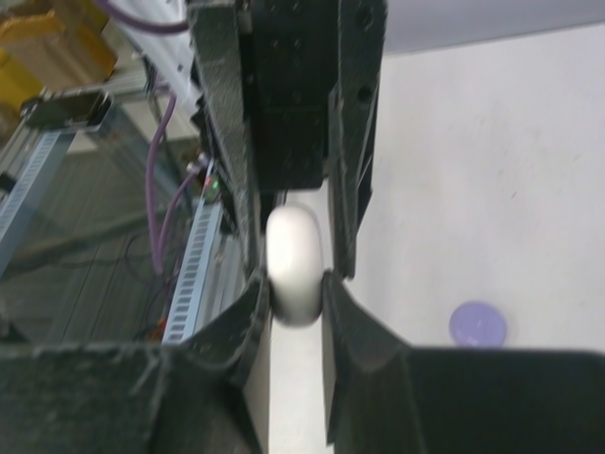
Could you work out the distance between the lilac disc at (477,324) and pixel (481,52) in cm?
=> 42.9
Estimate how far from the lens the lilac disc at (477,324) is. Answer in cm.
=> 35.4
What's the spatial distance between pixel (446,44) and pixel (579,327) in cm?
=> 46.3
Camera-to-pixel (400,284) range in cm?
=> 40.5
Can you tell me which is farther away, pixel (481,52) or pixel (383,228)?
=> pixel (481,52)
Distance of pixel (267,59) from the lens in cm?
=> 17.8
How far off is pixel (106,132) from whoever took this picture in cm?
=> 72.8
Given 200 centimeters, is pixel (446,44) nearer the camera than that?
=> Yep.
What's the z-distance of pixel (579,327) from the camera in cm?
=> 34.5
